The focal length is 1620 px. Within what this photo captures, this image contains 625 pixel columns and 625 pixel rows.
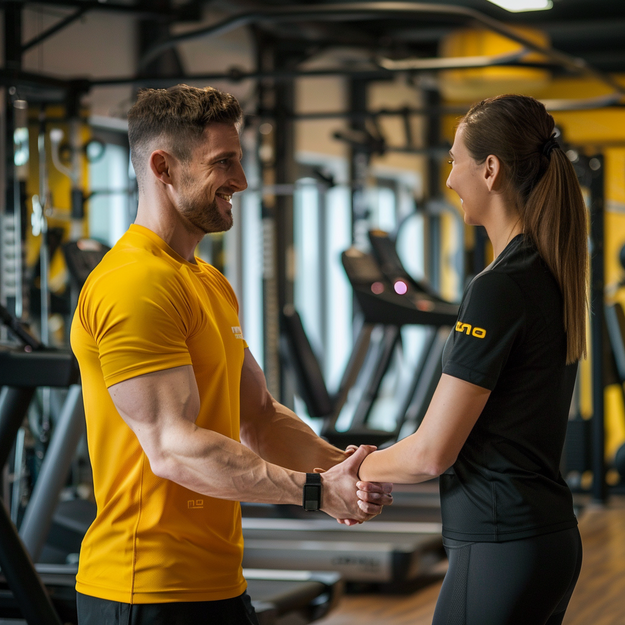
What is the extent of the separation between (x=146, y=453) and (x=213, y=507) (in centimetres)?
20

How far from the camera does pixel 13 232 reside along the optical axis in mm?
8134

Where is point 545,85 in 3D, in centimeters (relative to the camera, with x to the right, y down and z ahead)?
(233, -227, 1617)

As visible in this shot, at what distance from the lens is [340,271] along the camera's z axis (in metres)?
16.1

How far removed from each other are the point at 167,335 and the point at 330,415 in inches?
298

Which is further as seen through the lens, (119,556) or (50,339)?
(50,339)

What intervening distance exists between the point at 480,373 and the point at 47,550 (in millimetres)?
5107

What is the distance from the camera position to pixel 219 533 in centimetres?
286

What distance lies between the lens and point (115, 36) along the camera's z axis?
10886 millimetres

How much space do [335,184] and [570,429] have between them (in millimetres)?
2632

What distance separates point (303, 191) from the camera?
50.2 feet

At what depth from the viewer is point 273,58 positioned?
13.8 m

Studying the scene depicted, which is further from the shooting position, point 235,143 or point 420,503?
point 420,503

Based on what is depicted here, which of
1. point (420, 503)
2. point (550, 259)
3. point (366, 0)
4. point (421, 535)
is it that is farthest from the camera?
point (366, 0)

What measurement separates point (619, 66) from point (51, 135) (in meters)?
8.83

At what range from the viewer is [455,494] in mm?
2748

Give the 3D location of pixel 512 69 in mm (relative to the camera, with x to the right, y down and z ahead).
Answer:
(1767, -2144, 14328)

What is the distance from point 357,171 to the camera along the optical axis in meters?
11.7

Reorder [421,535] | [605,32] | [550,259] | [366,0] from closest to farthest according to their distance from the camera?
[550,259] → [421,535] → [366,0] → [605,32]

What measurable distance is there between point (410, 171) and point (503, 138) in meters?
15.0

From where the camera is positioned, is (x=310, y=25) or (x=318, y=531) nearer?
(x=318, y=531)

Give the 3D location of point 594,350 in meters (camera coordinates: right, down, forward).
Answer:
(1.92, 0.26, 11.05)

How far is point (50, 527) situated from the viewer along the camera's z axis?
6554 mm
